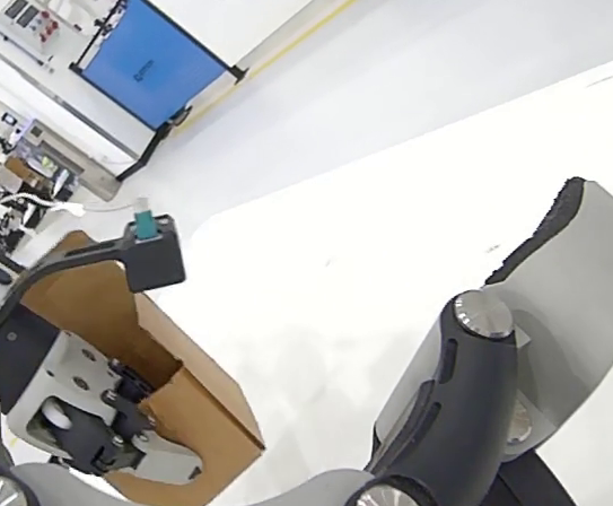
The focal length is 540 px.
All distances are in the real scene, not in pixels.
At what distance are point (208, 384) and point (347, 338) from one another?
153 mm

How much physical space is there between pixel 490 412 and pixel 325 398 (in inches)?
15.49

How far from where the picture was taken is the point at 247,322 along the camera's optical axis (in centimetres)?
61.5

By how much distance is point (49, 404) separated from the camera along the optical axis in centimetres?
29.0

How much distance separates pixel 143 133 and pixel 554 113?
456.1cm

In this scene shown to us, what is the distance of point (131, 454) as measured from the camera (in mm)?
310

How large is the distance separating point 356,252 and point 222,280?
251mm

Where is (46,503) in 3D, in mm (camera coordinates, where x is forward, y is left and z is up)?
(63, 30, -28)

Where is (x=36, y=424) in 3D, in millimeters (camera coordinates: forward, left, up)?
(294, 149, -94)

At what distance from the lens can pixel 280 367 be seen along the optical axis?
0.526 meters

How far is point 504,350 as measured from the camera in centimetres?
8.3

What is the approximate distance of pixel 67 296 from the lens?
0.316 meters

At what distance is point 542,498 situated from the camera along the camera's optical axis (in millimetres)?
92

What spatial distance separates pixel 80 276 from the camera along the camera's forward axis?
31.1cm

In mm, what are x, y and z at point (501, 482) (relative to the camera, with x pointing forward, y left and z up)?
(94, -29, -35)

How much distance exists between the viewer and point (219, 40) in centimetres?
377.1

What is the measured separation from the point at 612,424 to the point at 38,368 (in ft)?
0.950
